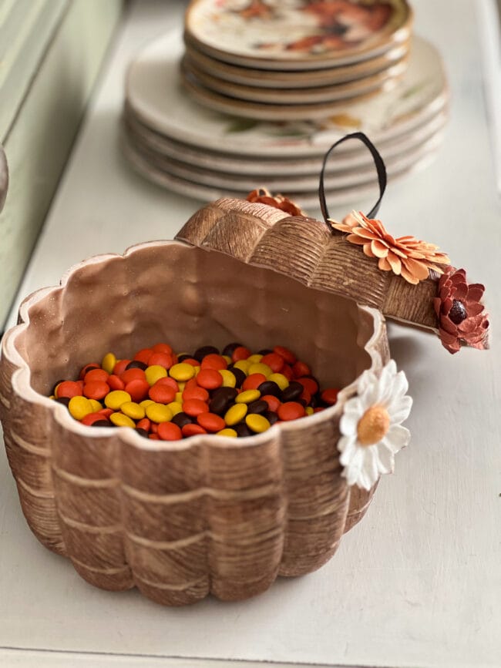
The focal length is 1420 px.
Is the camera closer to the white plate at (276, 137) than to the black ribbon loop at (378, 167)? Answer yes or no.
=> No
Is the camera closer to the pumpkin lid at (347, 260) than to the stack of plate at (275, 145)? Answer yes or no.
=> Yes
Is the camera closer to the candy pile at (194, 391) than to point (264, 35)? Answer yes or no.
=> Yes
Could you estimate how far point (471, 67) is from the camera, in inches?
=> 49.7 in
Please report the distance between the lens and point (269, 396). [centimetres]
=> 83.6 cm
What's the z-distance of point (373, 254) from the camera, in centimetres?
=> 82.0 cm
